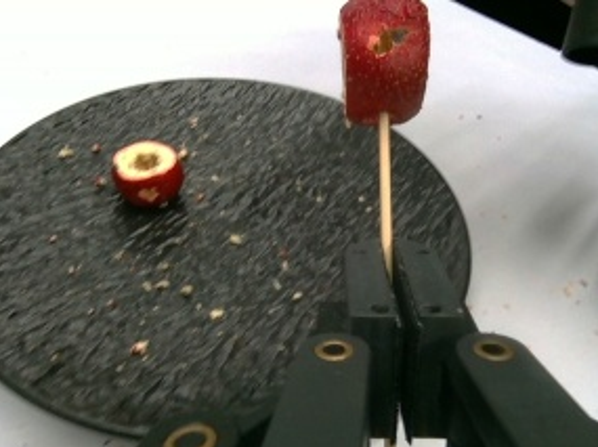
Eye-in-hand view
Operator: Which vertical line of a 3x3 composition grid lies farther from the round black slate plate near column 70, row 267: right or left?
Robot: Right.
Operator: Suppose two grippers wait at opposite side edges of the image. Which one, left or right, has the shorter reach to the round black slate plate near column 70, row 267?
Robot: Left.
